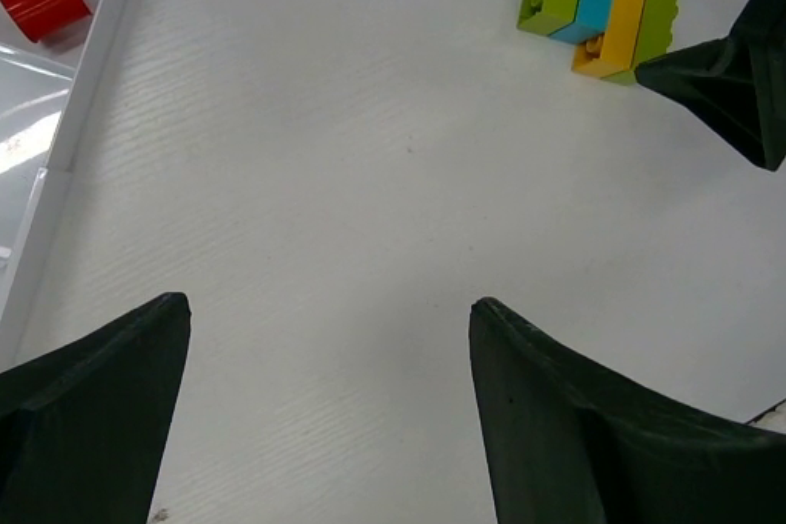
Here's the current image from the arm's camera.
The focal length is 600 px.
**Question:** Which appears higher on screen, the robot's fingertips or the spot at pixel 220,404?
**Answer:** The robot's fingertips

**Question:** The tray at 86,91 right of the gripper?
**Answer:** No

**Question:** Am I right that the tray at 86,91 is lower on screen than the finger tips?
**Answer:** No

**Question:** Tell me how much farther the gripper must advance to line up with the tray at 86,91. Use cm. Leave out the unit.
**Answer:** 16.4

